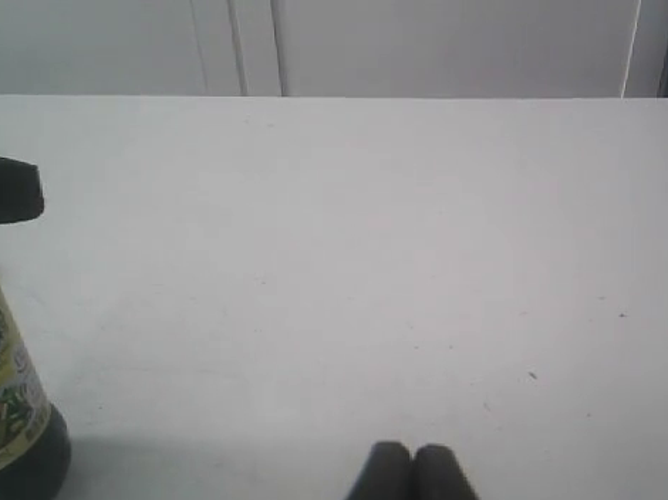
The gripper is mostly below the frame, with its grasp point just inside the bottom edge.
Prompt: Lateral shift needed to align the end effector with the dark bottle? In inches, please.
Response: 6.0 inches to the left

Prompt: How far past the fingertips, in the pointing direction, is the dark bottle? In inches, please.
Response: 5.6 inches

